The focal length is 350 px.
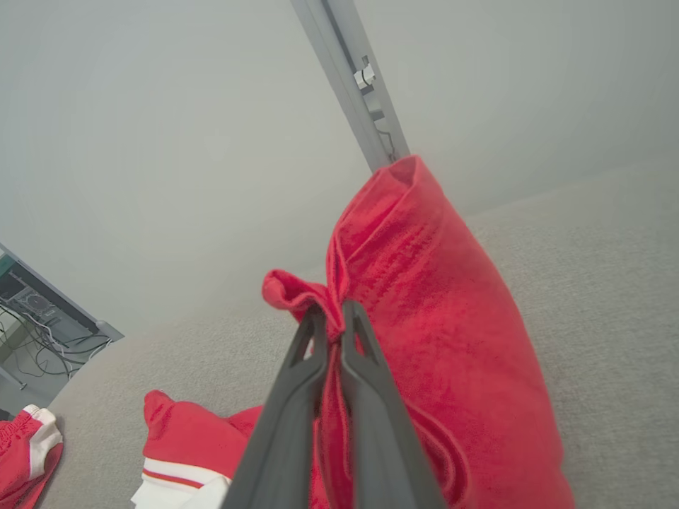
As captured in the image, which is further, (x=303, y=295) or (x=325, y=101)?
(x=325, y=101)

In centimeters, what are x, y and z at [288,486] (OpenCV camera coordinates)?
(-0.8, 3.7, 5.5)

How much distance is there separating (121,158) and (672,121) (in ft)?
3.126

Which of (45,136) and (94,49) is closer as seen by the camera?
(94,49)

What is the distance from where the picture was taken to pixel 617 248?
0.825 feet

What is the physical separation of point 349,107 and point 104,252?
28.20 inches

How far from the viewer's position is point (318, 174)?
0.662 meters

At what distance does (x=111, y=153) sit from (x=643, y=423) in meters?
0.843

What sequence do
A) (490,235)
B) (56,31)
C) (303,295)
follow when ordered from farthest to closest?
(56,31), (490,235), (303,295)

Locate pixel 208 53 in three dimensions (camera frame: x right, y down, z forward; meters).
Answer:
(-0.207, -0.319, 0.552)

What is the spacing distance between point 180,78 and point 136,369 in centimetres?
46.4

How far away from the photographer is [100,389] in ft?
1.475

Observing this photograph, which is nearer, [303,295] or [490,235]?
[303,295]

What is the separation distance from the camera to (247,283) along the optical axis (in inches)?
34.37

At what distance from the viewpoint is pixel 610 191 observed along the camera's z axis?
305 mm

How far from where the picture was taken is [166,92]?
59.9 cm

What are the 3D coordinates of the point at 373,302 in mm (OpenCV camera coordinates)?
(12, 18, 129)

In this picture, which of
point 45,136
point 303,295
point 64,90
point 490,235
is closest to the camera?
point 303,295

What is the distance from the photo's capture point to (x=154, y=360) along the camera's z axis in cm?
43.9

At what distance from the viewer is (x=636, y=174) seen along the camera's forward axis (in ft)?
1.009

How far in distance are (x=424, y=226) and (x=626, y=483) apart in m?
0.145

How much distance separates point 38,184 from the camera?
2.482ft

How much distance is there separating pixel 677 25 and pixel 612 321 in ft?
1.660
